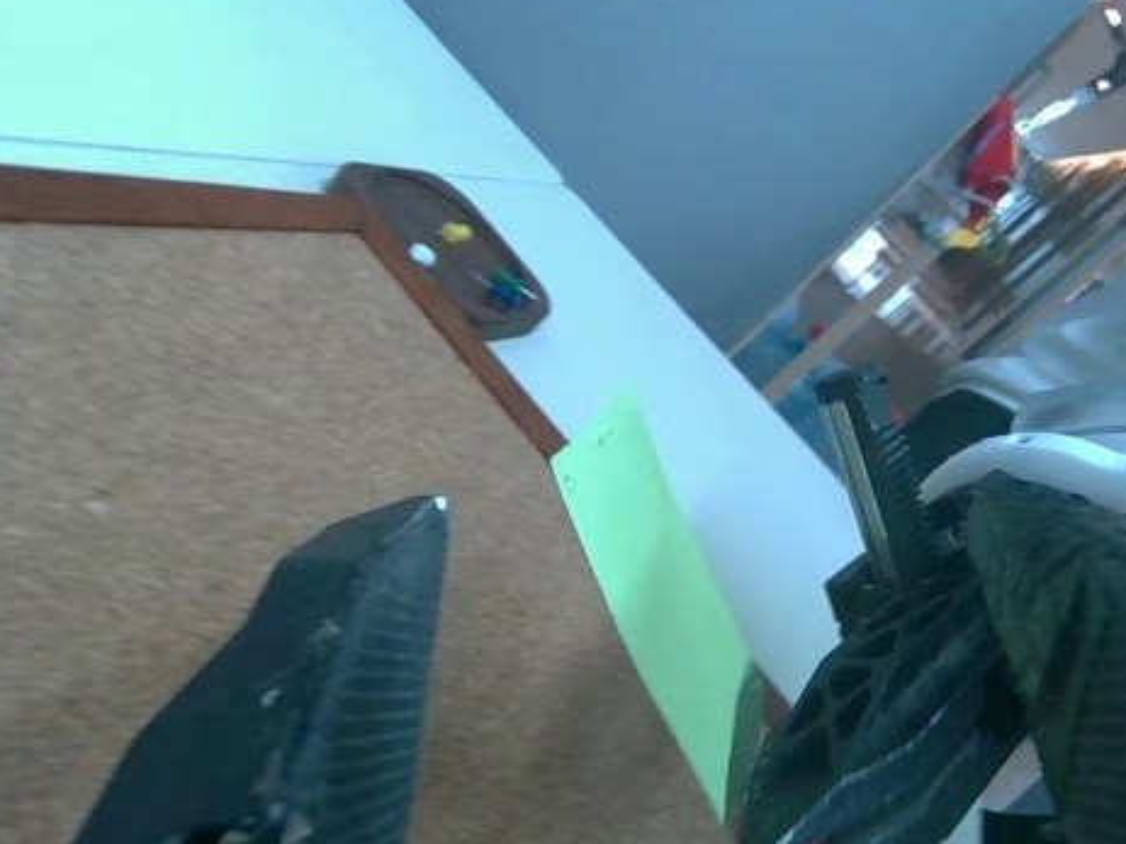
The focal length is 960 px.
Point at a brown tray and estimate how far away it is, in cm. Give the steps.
Position in the image: (419, 203)
Opposite edges: (367, 163), (534, 326)
Apparent size = √((534 − 367)² + (326 − 163)²) = 233 px
True size ≈ 10.2 cm
Distance = focal length × true size / apparent size = 960 × 10.2 / 233 = 42.0 cm
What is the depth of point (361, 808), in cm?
7.0
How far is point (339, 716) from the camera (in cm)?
6.7
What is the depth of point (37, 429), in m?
0.189
